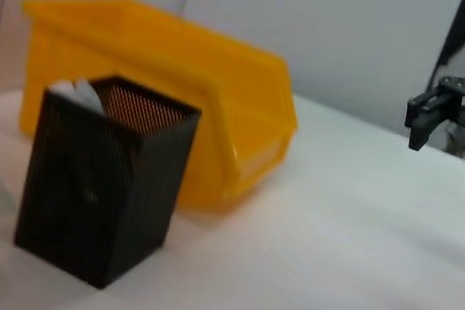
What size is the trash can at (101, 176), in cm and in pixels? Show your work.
Physical span: about 13.2 cm
Endpoints: (74, 274), (128, 82)
Apparent span = sqrt((128 - 74)^2 + (274 - 82)^2) = 199 px
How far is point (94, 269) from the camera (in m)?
0.386
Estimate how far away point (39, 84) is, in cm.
52.5
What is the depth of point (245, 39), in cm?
96.6
